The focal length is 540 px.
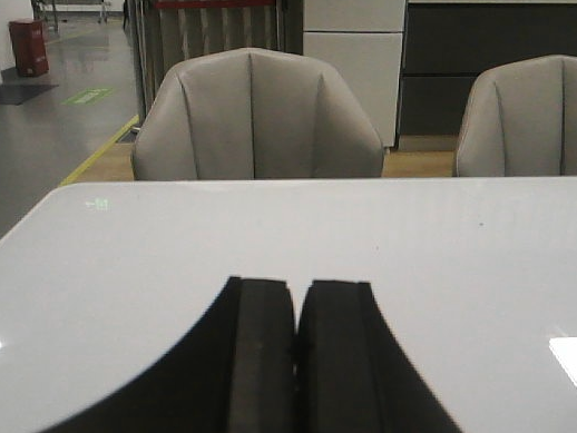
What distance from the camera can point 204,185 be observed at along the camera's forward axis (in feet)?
2.895

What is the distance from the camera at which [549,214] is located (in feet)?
2.516

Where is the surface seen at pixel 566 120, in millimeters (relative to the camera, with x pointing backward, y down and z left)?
(-1065, -189, -547)

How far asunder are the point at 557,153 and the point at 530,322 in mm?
657

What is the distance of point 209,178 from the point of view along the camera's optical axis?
44.37 inches

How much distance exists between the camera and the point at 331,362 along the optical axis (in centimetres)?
8.9

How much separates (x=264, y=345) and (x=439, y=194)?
779 millimetres

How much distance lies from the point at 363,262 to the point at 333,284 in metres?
0.538

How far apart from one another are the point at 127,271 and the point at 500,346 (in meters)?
0.402

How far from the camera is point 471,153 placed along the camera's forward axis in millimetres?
986

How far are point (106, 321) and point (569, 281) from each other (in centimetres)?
49.0

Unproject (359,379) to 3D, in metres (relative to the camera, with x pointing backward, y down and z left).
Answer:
(-0.085, 0.025, -0.011)

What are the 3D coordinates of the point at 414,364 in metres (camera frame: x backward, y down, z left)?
(-0.476, 0.128, -0.109)

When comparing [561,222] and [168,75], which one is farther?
[168,75]

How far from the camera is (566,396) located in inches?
17.26

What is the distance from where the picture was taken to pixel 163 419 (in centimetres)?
7.2

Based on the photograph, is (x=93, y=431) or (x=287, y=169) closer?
(x=93, y=431)

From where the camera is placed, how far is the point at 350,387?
3.27 inches

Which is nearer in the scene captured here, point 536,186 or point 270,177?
point 536,186

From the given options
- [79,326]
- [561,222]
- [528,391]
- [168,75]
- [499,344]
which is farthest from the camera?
[168,75]

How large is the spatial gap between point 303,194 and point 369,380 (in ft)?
2.485

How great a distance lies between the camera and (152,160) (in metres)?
1.024

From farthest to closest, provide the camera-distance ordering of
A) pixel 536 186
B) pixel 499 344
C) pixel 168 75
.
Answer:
pixel 168 75
pixel 536 186
pixel 499 344
